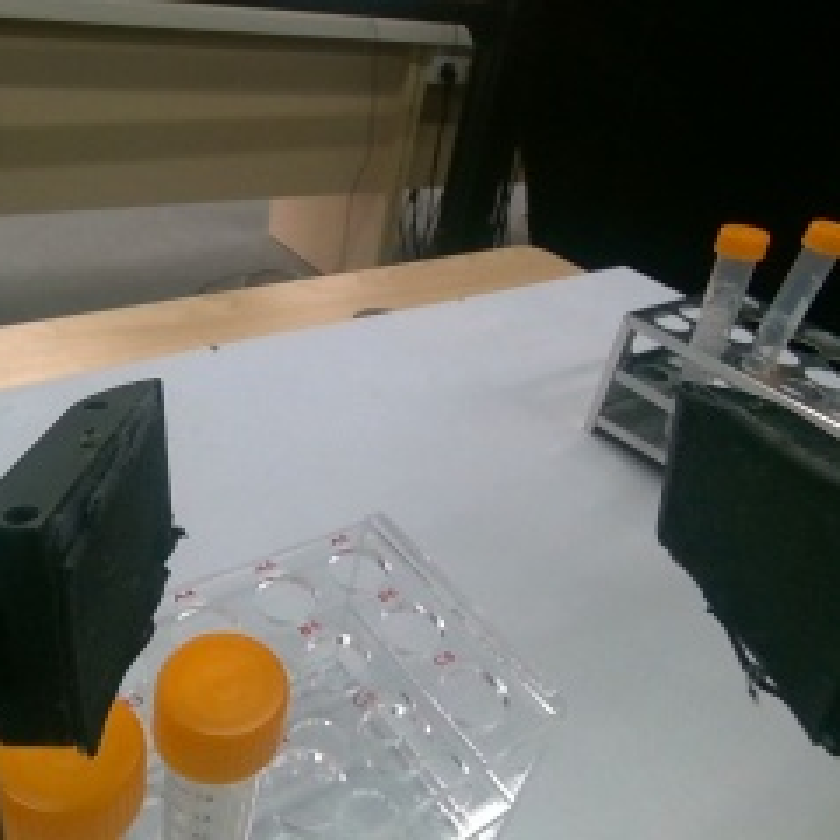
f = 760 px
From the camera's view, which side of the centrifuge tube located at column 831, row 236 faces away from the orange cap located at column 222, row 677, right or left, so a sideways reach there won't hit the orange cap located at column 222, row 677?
right
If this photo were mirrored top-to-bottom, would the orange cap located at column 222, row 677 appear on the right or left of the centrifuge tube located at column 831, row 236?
left
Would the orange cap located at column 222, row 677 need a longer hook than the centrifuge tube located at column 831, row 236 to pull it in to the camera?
no
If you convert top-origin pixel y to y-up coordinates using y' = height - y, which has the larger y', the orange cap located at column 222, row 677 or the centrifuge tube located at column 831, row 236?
the centrifuge tube
